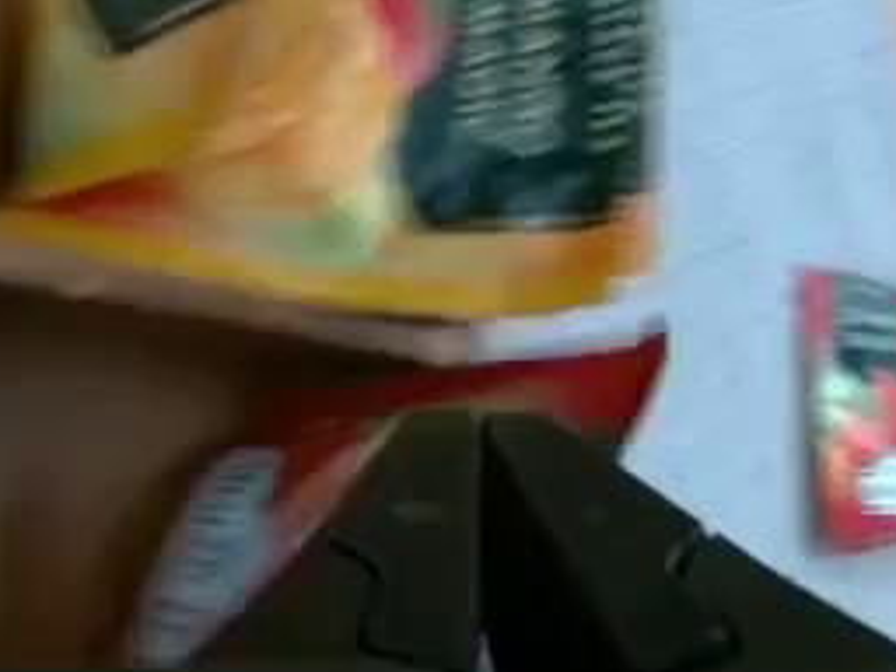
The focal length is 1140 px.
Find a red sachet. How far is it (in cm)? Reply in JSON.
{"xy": [866, 323], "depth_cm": 31.7}
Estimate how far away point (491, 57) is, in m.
0.140
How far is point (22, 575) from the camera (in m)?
0.145
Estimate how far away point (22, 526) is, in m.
0.146
